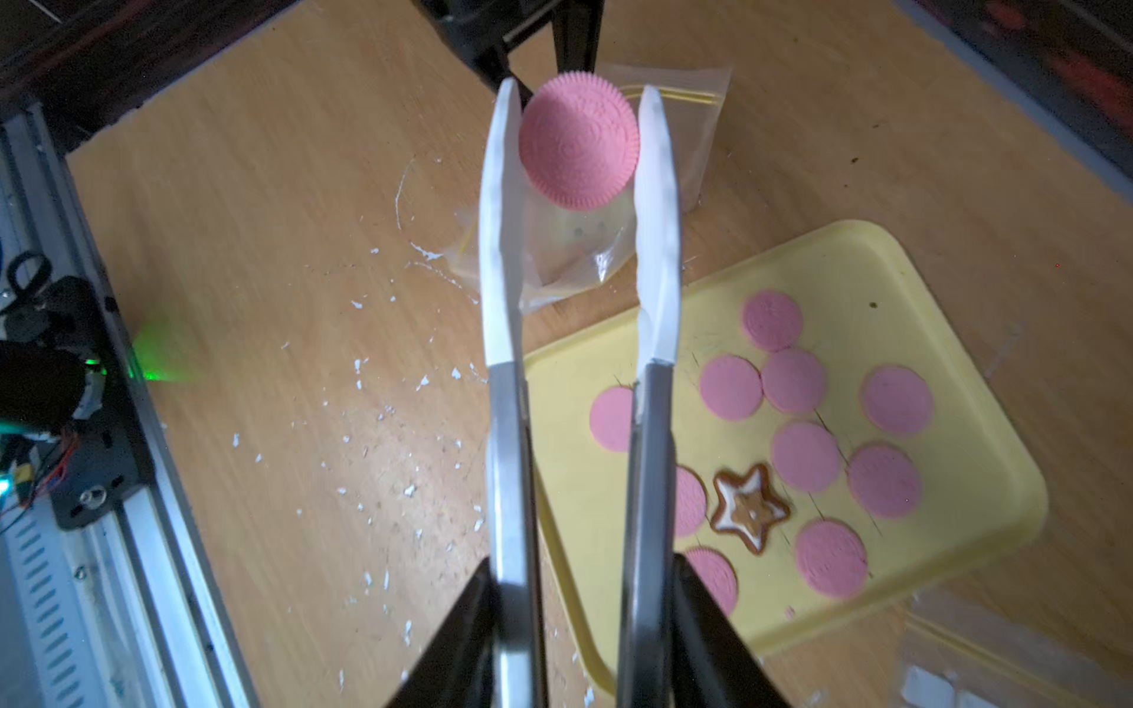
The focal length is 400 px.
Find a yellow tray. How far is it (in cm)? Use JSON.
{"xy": [875, 320], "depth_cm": 28.3}
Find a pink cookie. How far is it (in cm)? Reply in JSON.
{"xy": [729, 384], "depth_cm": 28.2}
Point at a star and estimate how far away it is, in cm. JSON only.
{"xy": [749, 510], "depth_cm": 26.3}
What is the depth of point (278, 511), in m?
0.30
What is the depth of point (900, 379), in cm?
27.2
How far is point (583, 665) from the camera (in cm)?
25.0
